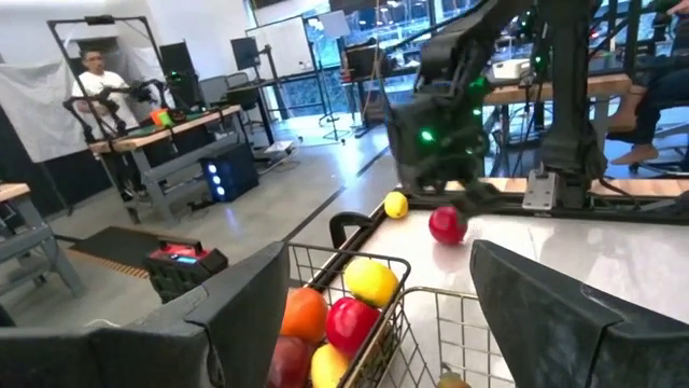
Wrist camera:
- Distance of the red fruit at <352, 316> from the gripper fingertips?
- 0.307 meters
